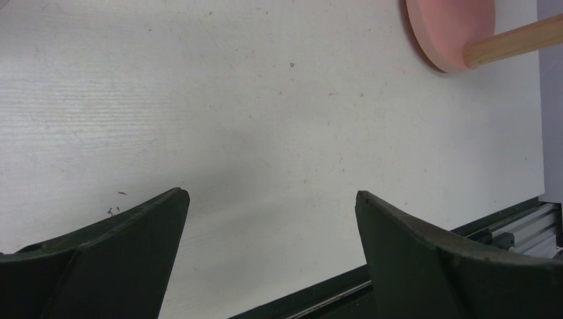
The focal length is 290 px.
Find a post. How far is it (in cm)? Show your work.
Position in the image: (517, 40)
Edge pixels: (511, 30), (518, 54)
Size in the image = sqrt((518 - 511)**2 + (54 - 30)**2) = 25 px
Actual size ~ 2.9 cm
Distance = focal length * actual size / size in the image = 290 * 2.9 / 25 = 33.6 cm
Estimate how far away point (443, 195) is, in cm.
40.0
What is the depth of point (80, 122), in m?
0.20
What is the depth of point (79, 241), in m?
0.08
